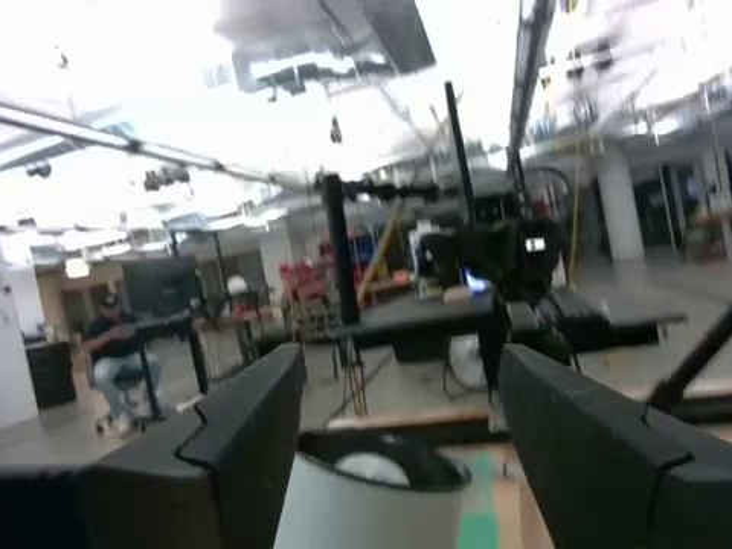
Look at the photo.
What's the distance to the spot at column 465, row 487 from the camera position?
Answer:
The spot at column 465, row 487 sits about 28 centimeters away.
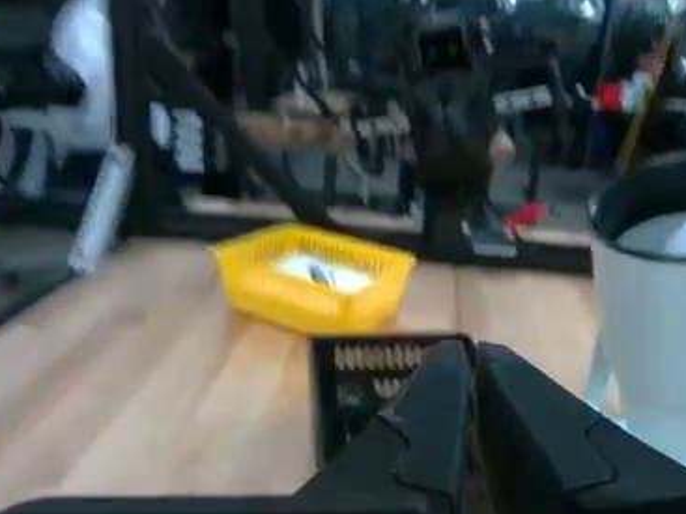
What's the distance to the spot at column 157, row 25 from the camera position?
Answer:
The spot at column 157, row 25 sits about 67 centimeters away.
